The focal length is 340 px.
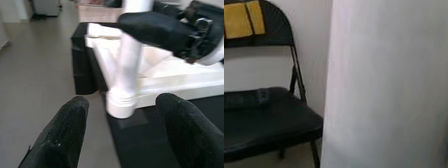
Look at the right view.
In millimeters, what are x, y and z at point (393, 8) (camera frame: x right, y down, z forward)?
(12, -15, 69)

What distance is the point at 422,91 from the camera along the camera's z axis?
0.244 ft

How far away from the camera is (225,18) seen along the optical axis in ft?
3.455

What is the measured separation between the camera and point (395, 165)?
0.081 metres

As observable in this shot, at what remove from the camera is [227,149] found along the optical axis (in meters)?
0.906

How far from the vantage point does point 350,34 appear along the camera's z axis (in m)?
0.075

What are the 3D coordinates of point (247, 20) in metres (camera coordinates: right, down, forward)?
(-0.295, -0.211, 1.087)

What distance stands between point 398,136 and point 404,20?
1.01 inches

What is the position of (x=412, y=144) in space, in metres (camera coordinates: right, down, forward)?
(0.017, 0.013, 0.078)

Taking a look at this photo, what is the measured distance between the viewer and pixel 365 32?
0.073m

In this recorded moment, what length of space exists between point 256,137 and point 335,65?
0.910 metres

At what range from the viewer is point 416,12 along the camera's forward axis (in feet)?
0.224

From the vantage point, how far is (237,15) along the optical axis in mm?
1070

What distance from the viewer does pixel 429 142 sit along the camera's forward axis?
3.13 inches

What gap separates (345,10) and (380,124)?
2.6cm
